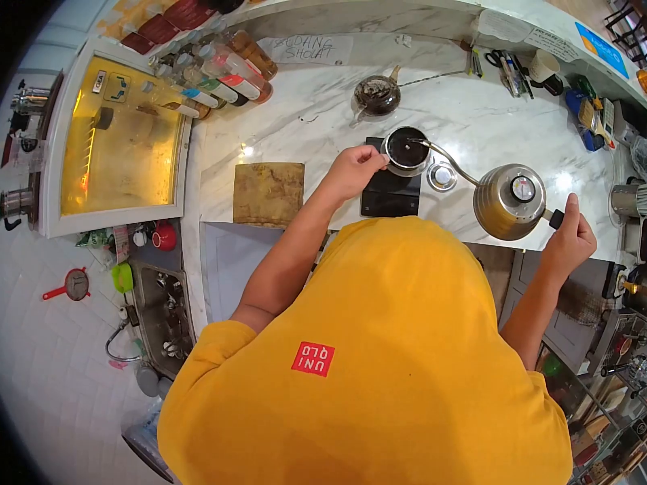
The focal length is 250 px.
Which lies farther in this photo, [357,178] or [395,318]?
[357,178]

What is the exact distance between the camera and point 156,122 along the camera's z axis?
0.548m

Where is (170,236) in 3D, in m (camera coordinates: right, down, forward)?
(-0.512, -0.023, 0.718)

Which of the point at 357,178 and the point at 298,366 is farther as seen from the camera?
the point at 357,178

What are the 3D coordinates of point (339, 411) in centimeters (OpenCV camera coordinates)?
(0.7, 11.1, 13.6)

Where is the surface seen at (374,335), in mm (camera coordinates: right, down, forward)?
(40, 75, 188)

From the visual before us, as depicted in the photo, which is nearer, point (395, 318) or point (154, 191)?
point (395, 318)

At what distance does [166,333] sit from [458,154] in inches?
54.12

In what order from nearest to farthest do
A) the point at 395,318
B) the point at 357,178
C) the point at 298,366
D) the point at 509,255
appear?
the point at 298,366, the point at 395,318, the point at 357,178, the point at 509,255

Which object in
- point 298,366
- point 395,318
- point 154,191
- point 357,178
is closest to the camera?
point 298,366

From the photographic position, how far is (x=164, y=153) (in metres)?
0.574

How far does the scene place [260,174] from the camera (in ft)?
2.036

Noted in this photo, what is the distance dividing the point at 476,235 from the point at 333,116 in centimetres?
45.6

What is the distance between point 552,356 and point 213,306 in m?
1.429

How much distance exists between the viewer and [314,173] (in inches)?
23.26

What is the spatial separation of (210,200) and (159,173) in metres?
0.183

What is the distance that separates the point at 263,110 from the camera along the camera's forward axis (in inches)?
23.68

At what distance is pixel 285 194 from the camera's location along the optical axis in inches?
24.15

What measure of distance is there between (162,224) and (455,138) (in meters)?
0.898

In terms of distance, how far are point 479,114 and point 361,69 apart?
31.7cm

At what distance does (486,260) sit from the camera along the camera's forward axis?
116.3 centimetres

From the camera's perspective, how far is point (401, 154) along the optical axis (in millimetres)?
393

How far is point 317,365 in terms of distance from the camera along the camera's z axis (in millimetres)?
165
